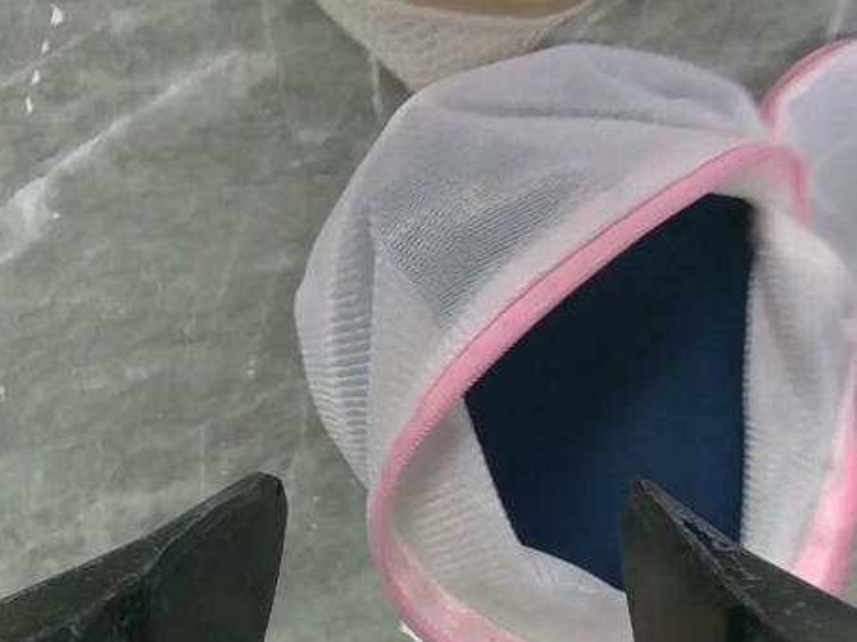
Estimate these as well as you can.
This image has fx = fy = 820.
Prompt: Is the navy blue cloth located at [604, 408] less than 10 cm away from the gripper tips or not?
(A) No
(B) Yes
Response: (B)

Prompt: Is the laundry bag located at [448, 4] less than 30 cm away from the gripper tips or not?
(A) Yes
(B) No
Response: (A)

